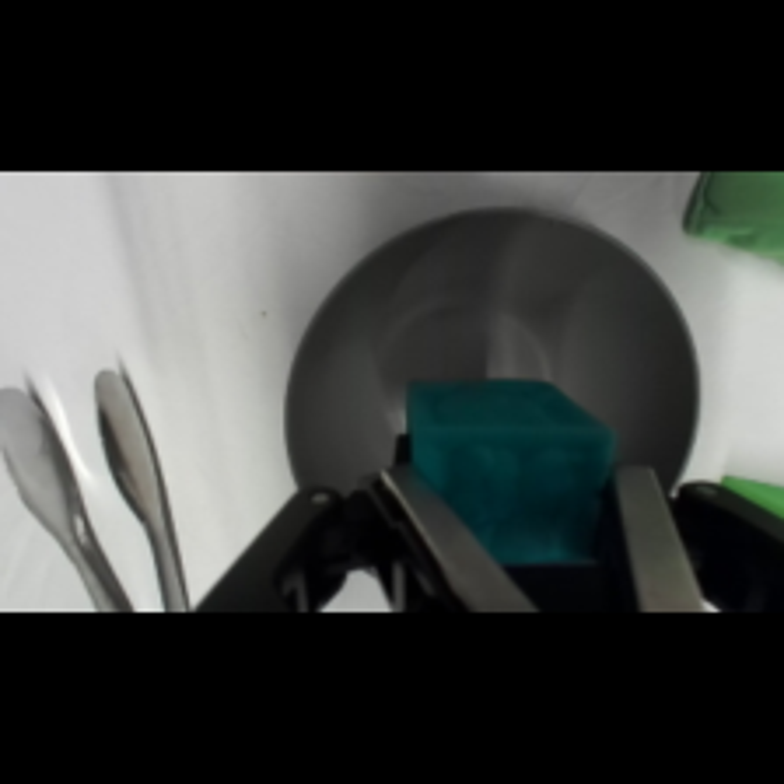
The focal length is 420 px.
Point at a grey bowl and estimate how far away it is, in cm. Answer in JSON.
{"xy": [488, 292], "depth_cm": 22.2}
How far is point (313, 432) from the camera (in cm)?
19.6
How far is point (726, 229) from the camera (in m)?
0.207
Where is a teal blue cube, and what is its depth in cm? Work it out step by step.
Pixel: (523, 467)
Opposite edges: (421, 474), (610, 474)
Size in pixels = 610 − 421 = 189 px
True size ≈ 5.0 cm
Depth = focal length × true size / size in pixels = 420 × 5.0 / 189 = 11.1 cm
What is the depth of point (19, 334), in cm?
22.7
